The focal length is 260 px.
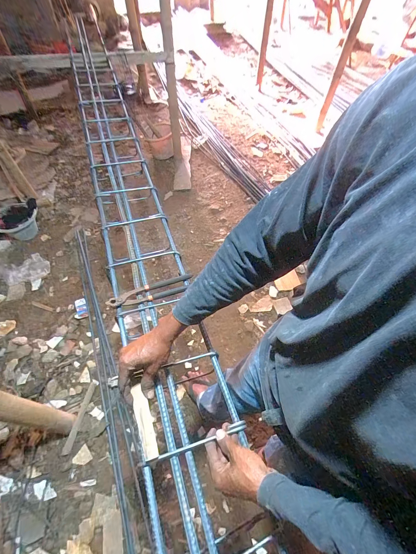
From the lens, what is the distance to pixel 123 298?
0.64 m

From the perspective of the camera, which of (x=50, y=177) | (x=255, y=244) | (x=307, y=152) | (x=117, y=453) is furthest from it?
(x=307, y=152)

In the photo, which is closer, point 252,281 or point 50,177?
point 252,281

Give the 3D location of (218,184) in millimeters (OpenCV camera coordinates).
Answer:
(76, -696, 1920)

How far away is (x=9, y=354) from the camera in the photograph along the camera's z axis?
133.0 cm

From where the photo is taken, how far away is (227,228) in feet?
5.65

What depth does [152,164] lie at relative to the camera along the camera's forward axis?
1.89 meters

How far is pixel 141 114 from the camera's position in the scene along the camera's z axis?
2.35 meters

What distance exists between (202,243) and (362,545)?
147.4cm

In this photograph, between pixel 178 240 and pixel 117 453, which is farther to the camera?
pixel 178 240

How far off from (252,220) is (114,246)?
4.493 feet

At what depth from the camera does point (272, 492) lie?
0.37 m

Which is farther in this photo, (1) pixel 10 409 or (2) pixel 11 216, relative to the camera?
(2) pixel 11 216

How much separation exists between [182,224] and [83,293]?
0.76 metres

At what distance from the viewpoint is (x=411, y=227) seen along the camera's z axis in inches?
7.66

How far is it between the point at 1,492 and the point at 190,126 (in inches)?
99.25

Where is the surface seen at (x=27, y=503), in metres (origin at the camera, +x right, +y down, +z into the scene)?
(-0.717, 0.904, 1.022)

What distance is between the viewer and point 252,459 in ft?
1.33

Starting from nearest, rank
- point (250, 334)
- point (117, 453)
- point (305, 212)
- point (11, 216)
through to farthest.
point (305, 212) < point (117, 453) < point (250, 334) < point (11, 216)

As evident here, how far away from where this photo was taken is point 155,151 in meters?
1.89

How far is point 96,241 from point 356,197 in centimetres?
167.5

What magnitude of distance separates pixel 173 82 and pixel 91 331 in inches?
69.17

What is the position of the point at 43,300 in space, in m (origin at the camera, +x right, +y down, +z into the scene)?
(-0.947, 0.137, 1.479)
